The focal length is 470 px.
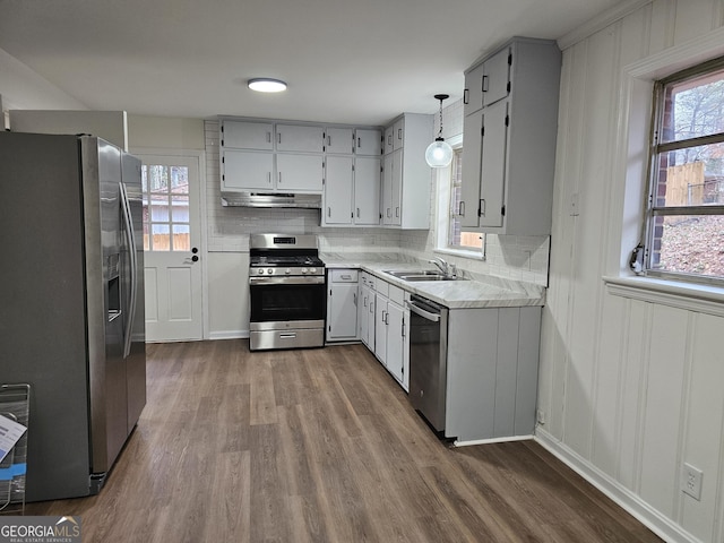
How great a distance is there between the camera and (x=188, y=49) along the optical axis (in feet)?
9.71

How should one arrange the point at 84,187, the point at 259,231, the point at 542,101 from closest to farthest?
the point at 84,187 < the point at 542,101 < the point at 259,231

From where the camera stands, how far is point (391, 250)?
5754mm

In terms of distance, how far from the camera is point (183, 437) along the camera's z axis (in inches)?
118

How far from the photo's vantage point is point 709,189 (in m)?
2.04

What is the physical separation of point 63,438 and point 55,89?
293 cm

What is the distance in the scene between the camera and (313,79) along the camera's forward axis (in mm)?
3586

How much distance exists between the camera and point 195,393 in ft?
12.3

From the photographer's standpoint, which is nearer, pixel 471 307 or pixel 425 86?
pixel 471 307

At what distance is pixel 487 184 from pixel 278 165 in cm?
275

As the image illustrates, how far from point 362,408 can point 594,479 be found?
1.58 meters

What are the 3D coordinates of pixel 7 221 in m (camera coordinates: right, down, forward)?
(-1.65, -0.23, 2.17)

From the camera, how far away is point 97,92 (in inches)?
157

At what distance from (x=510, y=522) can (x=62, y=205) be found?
2.57 meters

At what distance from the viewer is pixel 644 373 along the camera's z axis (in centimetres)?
221

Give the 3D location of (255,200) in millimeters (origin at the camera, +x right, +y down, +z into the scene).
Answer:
(-1182, -782, 5172)

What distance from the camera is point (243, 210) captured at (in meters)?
5.34

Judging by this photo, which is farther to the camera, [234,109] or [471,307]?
[234,109]

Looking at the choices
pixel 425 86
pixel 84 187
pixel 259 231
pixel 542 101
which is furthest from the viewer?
pixel 259 231

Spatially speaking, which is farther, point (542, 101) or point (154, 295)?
point (154, 295)

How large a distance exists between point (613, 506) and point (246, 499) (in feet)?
6.00

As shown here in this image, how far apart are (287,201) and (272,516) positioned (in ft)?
11.9

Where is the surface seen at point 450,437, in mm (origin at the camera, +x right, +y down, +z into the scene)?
(559, 1043, 2943)
